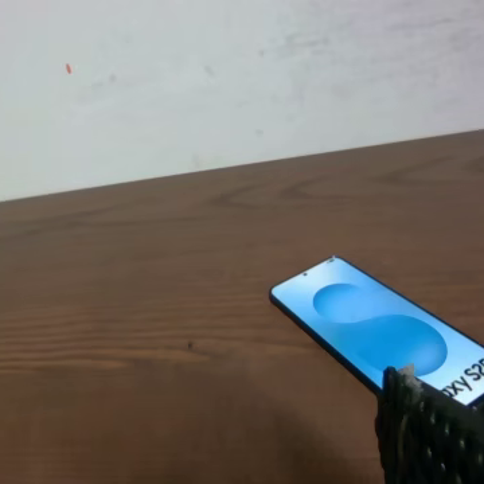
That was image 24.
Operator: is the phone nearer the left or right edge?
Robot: Right.
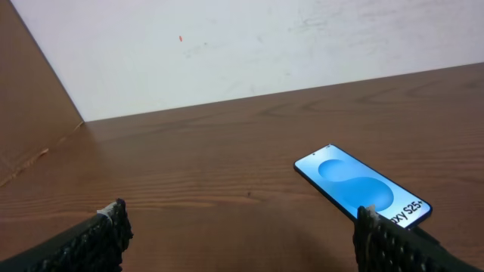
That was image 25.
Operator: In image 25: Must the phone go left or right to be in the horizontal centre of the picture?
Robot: Left.
